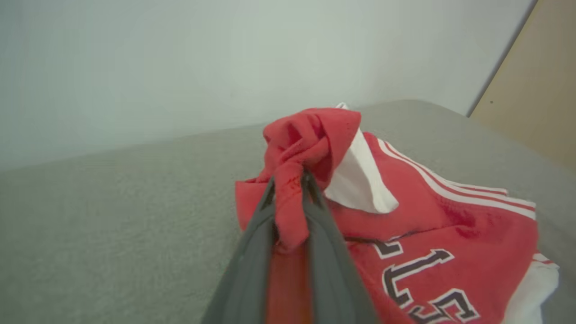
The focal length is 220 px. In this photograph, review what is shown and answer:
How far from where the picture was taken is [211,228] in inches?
6.97

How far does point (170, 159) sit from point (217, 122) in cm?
23.1

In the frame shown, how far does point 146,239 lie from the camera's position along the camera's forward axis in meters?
0.16

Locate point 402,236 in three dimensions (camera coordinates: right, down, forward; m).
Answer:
(0.092, 0.052, 0.175)

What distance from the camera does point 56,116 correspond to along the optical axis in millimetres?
316

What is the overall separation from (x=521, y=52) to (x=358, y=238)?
1.31m

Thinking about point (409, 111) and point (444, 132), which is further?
point (409, 111)

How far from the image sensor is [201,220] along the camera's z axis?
18.2 centimetres

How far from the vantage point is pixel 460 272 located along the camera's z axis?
15.7 cm

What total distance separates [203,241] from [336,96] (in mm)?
529

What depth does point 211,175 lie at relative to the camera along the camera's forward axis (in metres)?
0.23

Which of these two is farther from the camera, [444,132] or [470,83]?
[470,83]

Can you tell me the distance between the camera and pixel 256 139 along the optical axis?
307 mm

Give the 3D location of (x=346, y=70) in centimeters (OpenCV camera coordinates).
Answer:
(14.8, -26.1, 55.5)

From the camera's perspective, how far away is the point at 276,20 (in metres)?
0.40

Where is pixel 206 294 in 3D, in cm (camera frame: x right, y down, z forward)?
(-5.4, 7.9, 13.9)

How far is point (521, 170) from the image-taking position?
0.34 meters

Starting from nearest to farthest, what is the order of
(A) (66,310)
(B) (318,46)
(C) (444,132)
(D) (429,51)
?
1. (A) (66,310)
2. (C) (444,132)
3. (B) (318,46)
4. (D) (429,51)

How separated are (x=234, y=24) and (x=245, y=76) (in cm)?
9.1

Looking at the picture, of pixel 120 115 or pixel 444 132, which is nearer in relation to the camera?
pixel 120 115

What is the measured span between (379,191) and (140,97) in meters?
0.41

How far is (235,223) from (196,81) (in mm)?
324

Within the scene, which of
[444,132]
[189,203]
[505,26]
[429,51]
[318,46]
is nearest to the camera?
[189,203]
